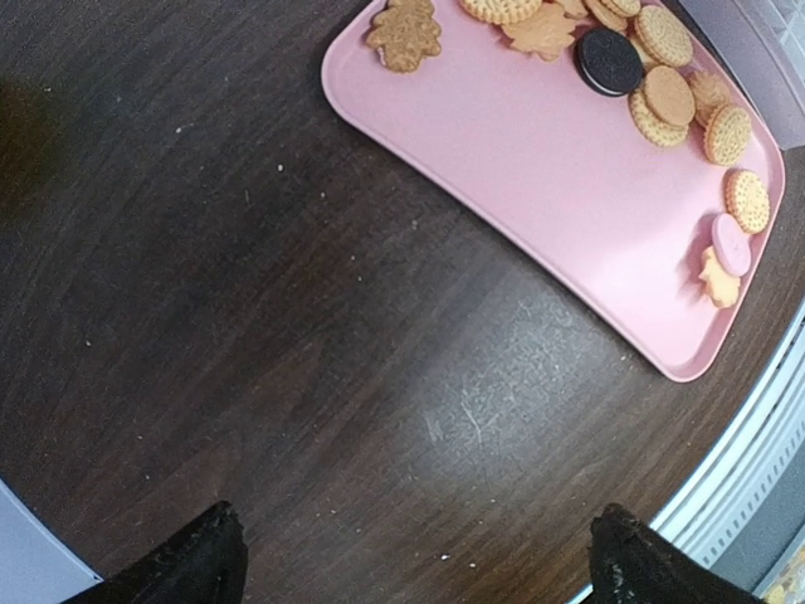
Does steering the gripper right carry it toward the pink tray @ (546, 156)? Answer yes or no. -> Yes
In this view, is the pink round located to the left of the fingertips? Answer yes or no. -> No
